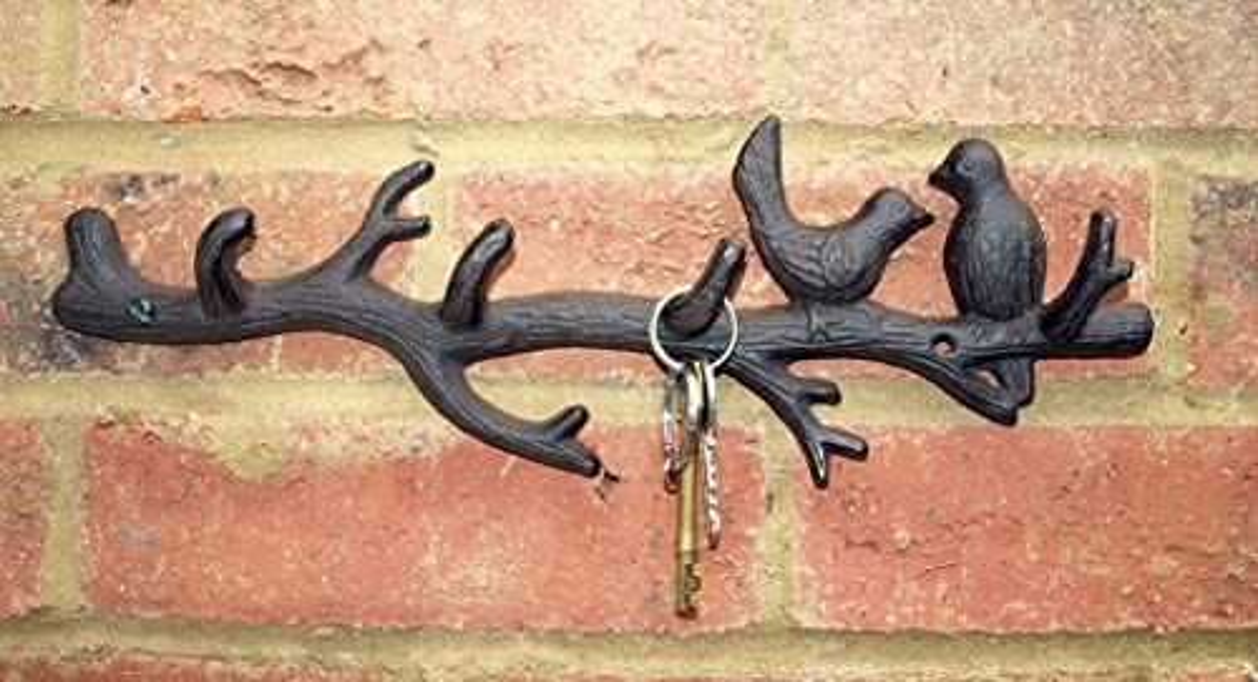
What distance is the bird figurine at (992, 250) from the camera at in cm? Digits only.
89.6

the depth at the bunch of keys in cm? Digits only.
89.0

Range to the brass key at (685, 479) in cm? Digits only.
89.0

Give the depth of the black metal branch at (582, 320) relative to the camera. (Unit: cm) Digits only.
90.6

Between the bunch of keys at (690, 451) and point (343, 111), what's the distance in cm? Digits only.
15.5

